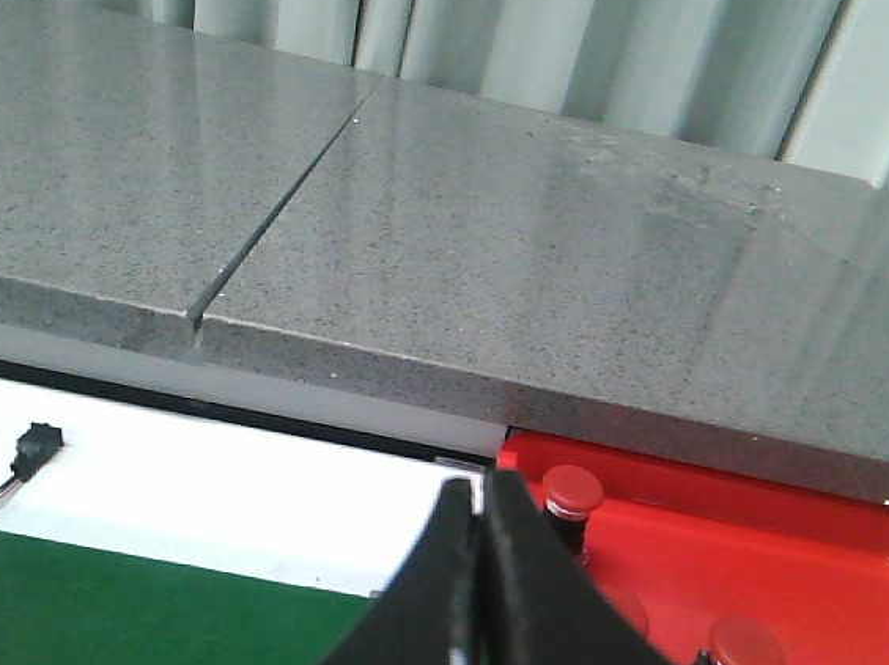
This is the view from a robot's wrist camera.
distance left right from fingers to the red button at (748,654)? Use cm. 13.2cm to the right.
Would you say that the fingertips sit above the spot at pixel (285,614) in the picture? Yes.
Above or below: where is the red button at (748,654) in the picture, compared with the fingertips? Below.
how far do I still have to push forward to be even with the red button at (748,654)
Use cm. ~21.2cm.
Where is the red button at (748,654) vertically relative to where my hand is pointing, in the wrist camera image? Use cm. 22.3cm down.
